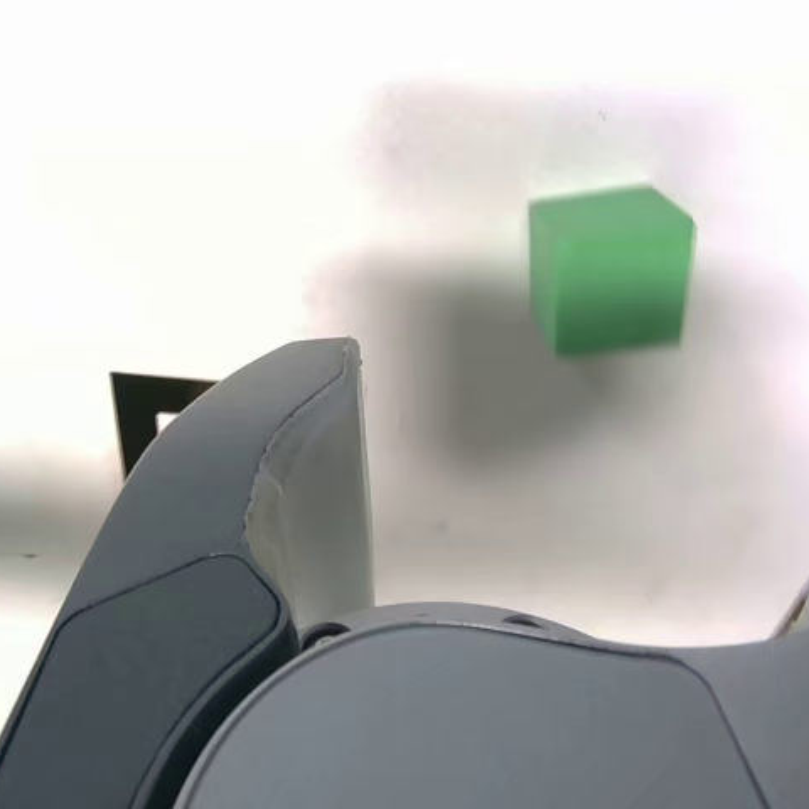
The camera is 23 centimeters above the table.
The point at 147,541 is 17 centimeters above the table.
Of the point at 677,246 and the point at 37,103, the point at 37,103 is lower.
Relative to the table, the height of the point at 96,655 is 18 centimeters.
